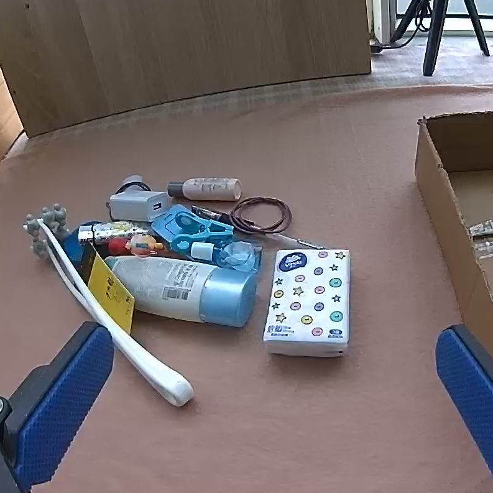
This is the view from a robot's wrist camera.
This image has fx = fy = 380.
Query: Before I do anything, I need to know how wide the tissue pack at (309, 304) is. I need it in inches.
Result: 2.1 in.
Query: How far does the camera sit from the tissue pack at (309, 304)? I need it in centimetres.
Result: 24.5 cm.
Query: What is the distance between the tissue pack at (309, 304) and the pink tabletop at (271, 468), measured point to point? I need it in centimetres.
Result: 11.1 cm.
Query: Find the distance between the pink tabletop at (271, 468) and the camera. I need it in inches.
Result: 7.9 in.
